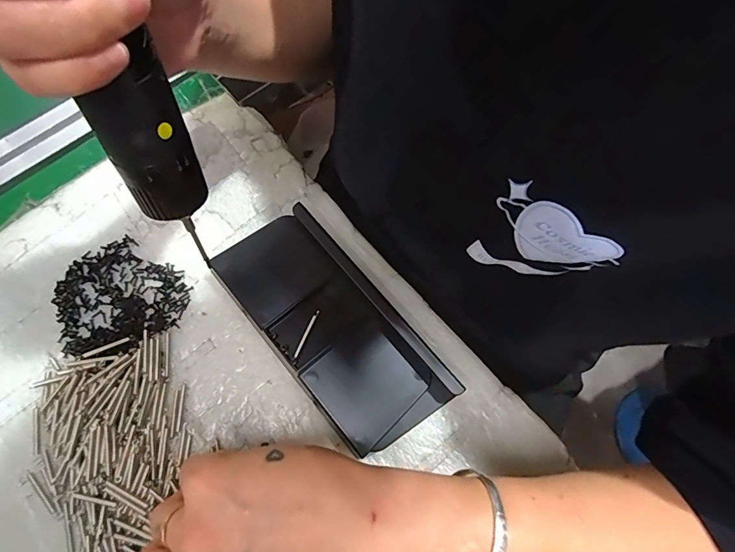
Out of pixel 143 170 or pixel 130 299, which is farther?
pixel 130 299

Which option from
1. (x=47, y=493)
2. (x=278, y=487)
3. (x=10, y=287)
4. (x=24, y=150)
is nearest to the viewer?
(x=278, y=487)

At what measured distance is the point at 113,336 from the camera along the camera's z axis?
273 mm

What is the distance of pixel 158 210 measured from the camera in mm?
182

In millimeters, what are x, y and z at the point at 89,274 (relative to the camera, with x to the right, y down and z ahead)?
(-208, -1, 290)

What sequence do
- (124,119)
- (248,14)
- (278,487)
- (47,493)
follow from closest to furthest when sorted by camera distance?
(124,119)
(278,487)
(248,14)
(47,493)

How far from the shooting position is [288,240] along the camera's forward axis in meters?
0.296

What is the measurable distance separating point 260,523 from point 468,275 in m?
0.205

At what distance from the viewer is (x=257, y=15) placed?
22.1 cm

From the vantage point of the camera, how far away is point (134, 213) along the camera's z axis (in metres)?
0.309

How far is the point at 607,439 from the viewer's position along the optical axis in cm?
103.1

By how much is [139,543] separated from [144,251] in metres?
0.195

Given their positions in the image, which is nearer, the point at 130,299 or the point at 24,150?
the point at 130,299

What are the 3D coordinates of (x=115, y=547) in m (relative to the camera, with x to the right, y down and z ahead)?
(-0.153, 0.165, 0.229)

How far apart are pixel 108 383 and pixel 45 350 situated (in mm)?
60

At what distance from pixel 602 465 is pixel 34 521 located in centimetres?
111.5

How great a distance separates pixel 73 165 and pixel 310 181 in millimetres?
199

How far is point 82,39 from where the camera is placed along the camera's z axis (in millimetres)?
118

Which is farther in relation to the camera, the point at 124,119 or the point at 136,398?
the point at 136,398

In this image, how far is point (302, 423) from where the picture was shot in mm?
267

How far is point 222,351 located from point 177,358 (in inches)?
1.26

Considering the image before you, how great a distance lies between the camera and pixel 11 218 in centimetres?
30.4

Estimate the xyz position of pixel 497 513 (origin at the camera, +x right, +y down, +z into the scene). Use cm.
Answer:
(5.6, 10.4, 17.7)
